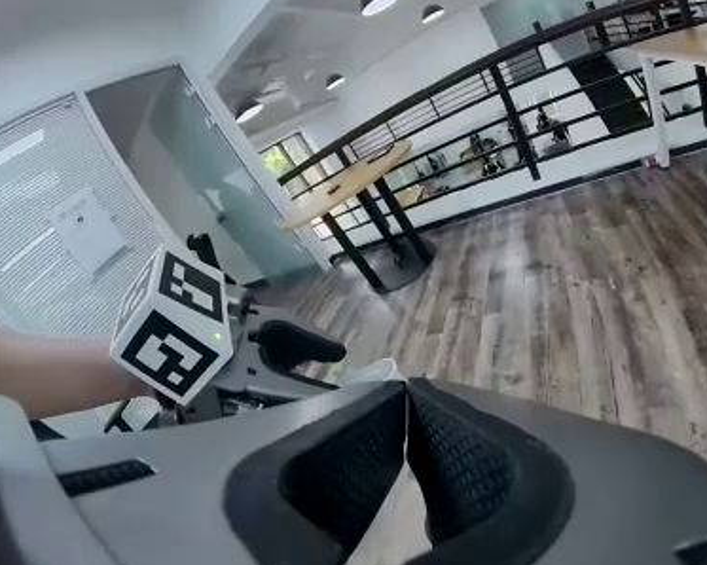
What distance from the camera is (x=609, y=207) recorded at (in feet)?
3.679

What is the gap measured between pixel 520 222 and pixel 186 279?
5.895 ft

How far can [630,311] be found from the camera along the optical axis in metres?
0.763

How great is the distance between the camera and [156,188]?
8.090 feet

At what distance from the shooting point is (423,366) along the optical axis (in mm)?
1276

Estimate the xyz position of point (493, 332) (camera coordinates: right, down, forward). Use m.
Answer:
(0.596, 0.233, 1.151)

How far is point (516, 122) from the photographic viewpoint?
1.408m

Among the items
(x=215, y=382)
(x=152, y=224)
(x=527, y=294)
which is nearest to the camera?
(x=215, y=382)

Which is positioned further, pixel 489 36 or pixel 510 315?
pixel 489 36

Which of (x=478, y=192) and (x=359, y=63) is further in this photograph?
(x=359, y=63)

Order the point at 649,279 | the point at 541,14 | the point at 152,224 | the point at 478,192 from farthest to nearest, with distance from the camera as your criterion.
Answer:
the point at 541,14, the point at 478,192, the point at 152,224, the point at 649,279

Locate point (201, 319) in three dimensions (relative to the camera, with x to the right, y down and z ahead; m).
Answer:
(-0.103, 0.027, 0.192)

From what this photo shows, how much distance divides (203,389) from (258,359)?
50mm

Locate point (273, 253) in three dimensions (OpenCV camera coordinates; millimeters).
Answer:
(-844, -297, 3041)

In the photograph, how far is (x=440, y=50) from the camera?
484.1 centimetres

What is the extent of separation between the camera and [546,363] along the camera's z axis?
2.939 ft

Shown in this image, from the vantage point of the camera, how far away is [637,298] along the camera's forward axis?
0.767 meters

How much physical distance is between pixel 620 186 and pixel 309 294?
8.307 ft

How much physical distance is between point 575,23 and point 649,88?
557mm

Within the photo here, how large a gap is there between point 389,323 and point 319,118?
7434 mm

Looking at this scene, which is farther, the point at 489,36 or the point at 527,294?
the point at 489,36

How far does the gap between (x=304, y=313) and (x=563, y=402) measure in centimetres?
201.0

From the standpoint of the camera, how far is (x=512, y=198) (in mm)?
1682
